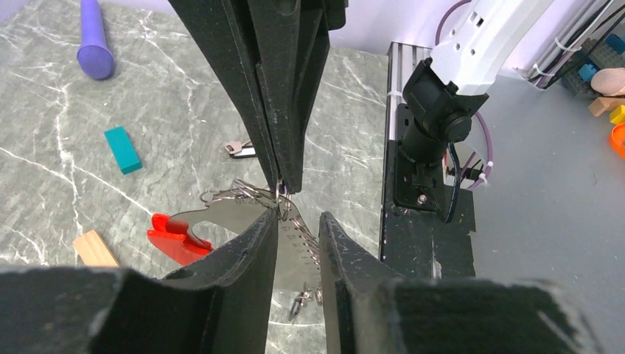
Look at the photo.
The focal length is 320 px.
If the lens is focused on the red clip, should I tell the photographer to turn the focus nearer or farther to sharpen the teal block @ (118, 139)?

farther

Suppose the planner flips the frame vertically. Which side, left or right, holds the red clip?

left

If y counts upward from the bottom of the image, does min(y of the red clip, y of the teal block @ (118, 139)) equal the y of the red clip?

yes

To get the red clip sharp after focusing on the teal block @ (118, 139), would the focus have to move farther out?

no

